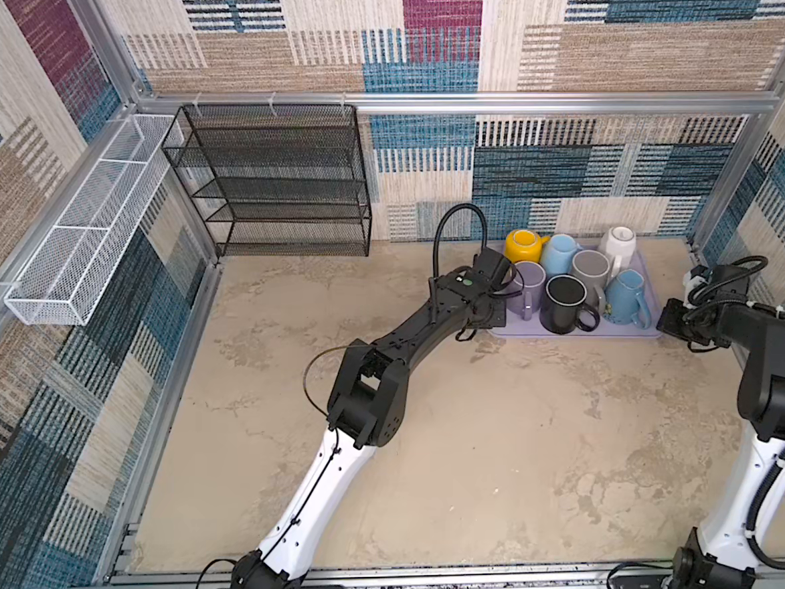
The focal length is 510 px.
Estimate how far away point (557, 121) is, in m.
1.033
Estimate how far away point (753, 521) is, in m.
0.613
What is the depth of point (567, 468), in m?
0.889
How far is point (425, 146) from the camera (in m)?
1.075
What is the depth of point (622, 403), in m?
0.970
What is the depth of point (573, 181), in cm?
114.9
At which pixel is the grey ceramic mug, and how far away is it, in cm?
(593, 267), 103.0 cm
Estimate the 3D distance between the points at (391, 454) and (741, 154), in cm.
92.9
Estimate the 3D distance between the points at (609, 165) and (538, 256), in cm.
25.6
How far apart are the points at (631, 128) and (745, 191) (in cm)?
29.0
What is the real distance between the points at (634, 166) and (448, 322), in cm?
64.3
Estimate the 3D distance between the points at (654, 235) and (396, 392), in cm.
90.2
